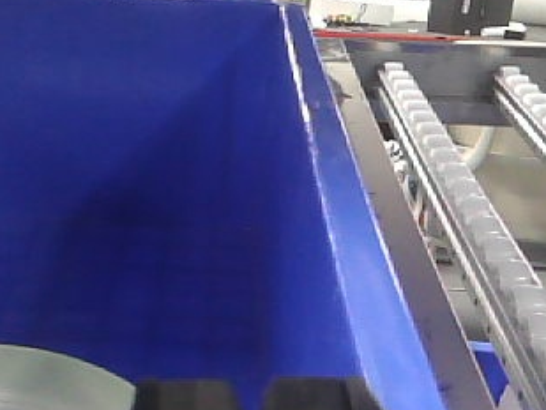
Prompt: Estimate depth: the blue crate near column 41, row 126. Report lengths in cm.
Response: 60.6 cm

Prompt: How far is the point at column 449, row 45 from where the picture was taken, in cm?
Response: 109.2 cm

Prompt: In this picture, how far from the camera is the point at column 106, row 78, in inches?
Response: 23.6 in

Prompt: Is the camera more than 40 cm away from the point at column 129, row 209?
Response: yes

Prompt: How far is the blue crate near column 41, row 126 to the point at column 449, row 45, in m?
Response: 0.634 m

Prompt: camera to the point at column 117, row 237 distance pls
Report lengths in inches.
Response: 24.4 in

